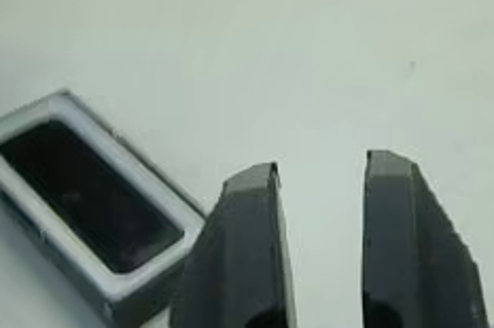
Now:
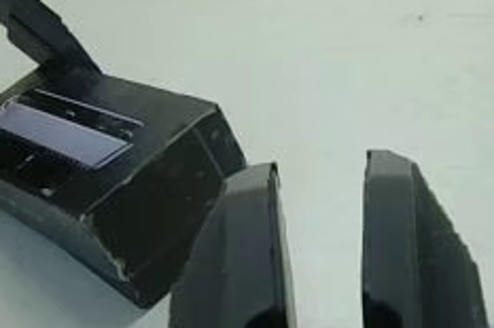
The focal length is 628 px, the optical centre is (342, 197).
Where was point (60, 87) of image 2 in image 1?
moved
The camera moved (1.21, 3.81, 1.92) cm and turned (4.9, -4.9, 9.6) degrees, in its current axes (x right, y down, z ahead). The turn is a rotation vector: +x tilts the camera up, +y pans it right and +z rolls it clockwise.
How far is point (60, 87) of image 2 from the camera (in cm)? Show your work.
Match in image 1: it moved, so can't triangulate
Depth by eye ≈ 23.7 cm
